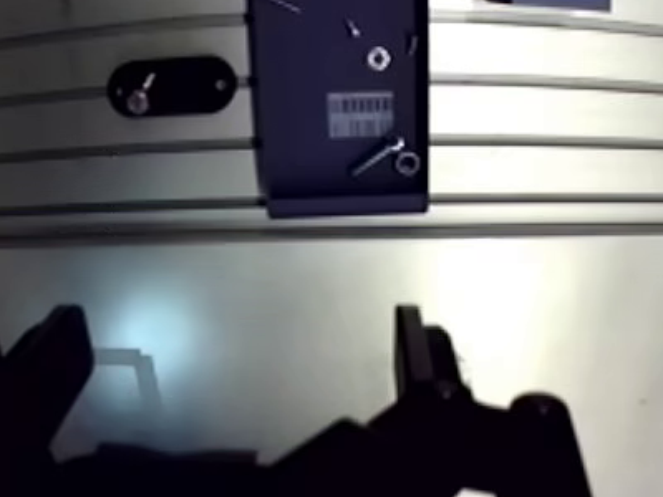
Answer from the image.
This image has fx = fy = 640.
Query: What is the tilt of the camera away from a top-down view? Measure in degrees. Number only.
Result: 21
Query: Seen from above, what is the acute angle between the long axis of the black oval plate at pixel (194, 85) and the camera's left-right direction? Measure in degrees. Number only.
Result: 2
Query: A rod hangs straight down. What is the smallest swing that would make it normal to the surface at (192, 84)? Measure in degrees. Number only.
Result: 21
